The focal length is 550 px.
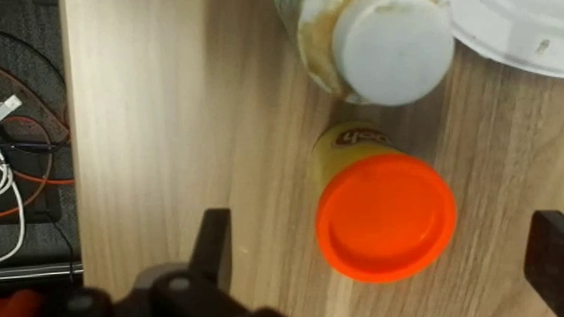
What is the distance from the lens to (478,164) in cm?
25.7

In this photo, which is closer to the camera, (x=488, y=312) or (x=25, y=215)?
(x=488, y=312)

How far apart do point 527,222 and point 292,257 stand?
0.385 feet

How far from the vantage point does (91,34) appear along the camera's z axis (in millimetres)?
211

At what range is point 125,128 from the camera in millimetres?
230

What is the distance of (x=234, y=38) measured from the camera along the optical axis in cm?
21.8

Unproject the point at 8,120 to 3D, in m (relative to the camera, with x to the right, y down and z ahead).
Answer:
(-0.651, -0.091, 1.316)

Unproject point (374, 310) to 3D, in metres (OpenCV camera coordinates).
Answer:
(0.048, 0.079, 0.289)

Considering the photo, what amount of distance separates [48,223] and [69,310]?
1471mm

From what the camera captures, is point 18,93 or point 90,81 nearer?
point 90,81

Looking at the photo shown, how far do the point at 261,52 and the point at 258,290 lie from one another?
0.393 ft

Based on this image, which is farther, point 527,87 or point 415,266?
point 527,87

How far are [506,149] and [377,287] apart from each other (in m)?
0.093

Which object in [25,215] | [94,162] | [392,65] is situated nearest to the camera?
[392,65]

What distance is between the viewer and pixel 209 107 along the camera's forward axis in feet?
0.753

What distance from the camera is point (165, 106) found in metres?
0.227

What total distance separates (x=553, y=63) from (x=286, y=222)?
0.427 feet

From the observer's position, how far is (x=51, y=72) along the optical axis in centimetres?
127.9

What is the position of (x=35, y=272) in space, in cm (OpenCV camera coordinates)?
(-63.4, 29.5, 142.4)

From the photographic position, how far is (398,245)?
8.19 inches

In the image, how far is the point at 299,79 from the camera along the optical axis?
22.9 cm

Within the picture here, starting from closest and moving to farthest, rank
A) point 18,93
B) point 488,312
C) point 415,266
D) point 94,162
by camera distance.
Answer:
point 415,266 → point 94,162 → point 488,312 → point 18,93

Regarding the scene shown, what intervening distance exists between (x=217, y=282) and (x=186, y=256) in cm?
14.2
